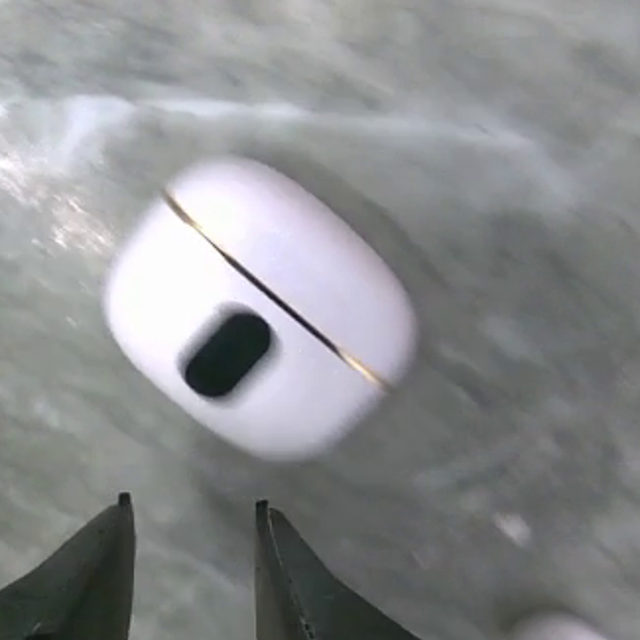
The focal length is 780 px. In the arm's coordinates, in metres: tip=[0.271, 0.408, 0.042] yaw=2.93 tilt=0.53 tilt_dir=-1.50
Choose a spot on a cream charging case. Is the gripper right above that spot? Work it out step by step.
Cream charging case: pixel (251, 304)
Where the gripper would land: (214, 471)
Gap right in the image ≈ 0.011 m
Gap up in the image ≈ 0.043 m
Image right, in the arm's axes = (cos(yaw), sin(yaw)) = (cos(2.93), sin(2.93)) = (-0.978, 0.210)
Image up, in the arm's axes = (-sin(yaw), cos(yaw)) = (-0.210, -0.978)
Move = gap right × image right + gap up × image up = 0.011 × (-0.978, 0.210) + 0.043 × (-0.210, -0.978) = (-0.020, -0.040) m
Goal = tip + move = (0.271, 0.408) + (-0.020, -0.040) = (0.251, 0.368) m
Length of the move = √((-0.020)² + (-0.040)²) = 0.045 m
Lined up (within 0.02 m)? 0.045 ≥ 0.02, so no
